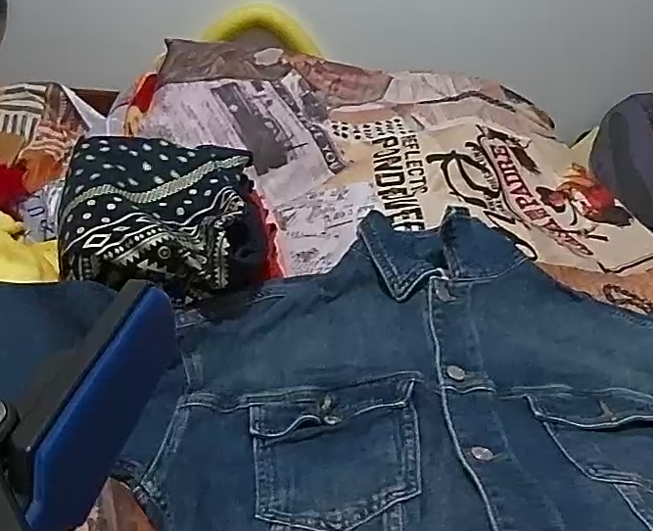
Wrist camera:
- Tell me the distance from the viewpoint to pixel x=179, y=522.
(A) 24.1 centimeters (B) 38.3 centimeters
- B
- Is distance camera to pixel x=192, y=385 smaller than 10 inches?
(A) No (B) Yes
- A
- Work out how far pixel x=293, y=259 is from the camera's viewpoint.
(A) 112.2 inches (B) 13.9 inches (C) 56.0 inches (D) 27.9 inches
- D
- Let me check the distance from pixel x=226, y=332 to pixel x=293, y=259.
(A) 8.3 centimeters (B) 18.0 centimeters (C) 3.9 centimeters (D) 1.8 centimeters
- B
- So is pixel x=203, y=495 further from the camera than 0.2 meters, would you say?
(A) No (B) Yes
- B
